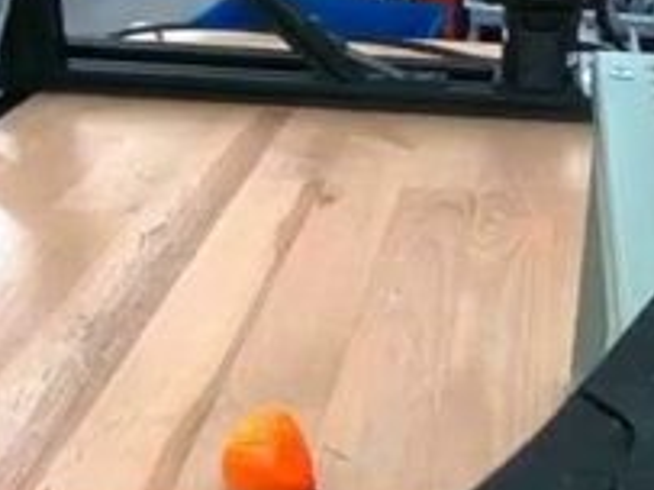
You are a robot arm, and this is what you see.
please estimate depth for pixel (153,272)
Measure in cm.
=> 57.6cm
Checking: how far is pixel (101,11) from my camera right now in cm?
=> 339.9cm
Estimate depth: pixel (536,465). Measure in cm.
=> 6.5cm
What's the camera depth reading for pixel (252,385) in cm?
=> 48.0cm
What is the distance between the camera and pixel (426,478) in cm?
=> 41.7cm
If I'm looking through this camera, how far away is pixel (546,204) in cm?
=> 62.7cm
